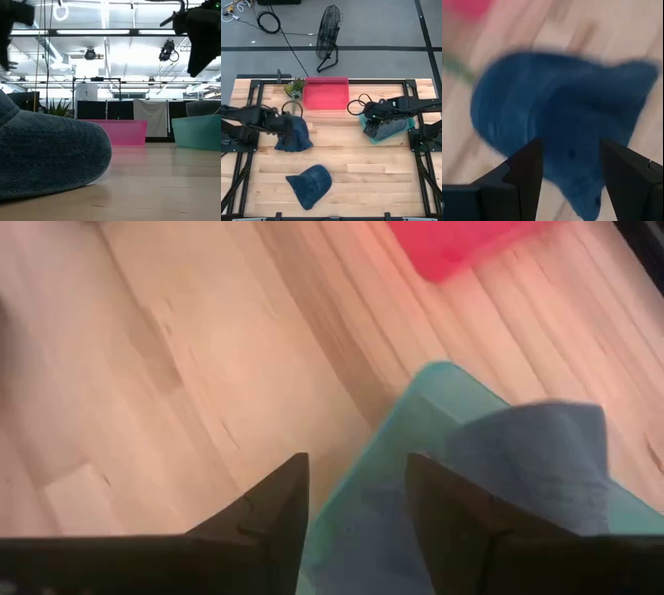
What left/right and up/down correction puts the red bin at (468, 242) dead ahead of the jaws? Right by 0.107 m; up by 0.089 m.
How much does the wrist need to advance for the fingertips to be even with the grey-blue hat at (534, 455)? 0.051 m.
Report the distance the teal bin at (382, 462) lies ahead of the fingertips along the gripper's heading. 0.086 m.
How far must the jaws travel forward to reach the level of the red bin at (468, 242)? 0.222 m.
